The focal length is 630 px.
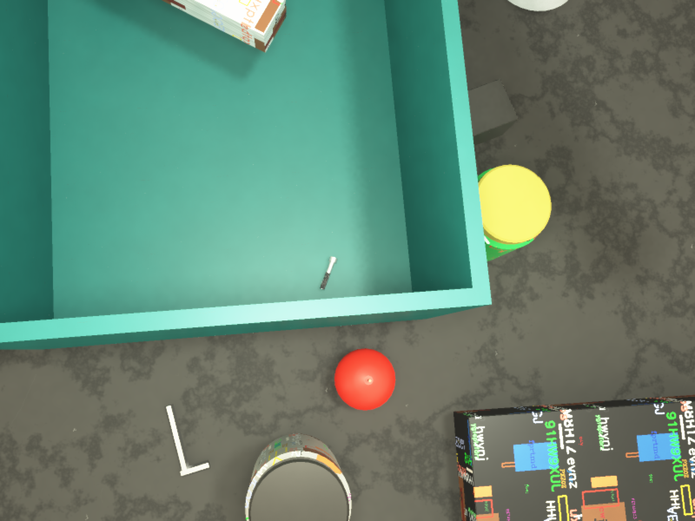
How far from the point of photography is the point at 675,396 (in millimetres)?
693

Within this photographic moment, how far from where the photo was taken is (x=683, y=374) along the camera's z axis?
70.2 cm

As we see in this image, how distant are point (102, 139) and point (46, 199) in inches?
3.41

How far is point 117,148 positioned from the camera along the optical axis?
67.3cm

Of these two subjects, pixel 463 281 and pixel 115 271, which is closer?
pixel 463 281

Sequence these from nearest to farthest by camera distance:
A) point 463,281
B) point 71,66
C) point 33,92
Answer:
1. point 463,281
2. point 33,92
3. point 71,66

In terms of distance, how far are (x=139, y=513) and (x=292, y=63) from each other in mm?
502

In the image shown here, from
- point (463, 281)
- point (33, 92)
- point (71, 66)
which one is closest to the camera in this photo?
point (463, 281)

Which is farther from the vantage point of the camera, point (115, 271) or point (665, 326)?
point (665, 326)

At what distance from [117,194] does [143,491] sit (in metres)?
0.306

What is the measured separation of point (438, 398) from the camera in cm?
67.1

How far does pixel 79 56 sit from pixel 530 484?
64.9 centimetres

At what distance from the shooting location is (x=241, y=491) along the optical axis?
63.8 centimetres

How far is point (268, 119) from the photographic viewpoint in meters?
0.693

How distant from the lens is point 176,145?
0.679m

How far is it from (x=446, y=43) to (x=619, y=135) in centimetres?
34.5

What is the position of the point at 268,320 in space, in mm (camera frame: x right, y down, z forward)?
(-57, 43, 448)

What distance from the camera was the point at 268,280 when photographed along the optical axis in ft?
2.193

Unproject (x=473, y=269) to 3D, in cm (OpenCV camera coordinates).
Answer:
(9.4, 0.7, 46.8)

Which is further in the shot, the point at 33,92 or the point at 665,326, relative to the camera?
the point at 665,326

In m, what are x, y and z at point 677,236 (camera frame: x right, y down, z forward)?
(0.381, -0.028, 0.725)

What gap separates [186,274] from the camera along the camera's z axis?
26.01 inches

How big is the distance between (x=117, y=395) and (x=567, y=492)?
0.460 meters
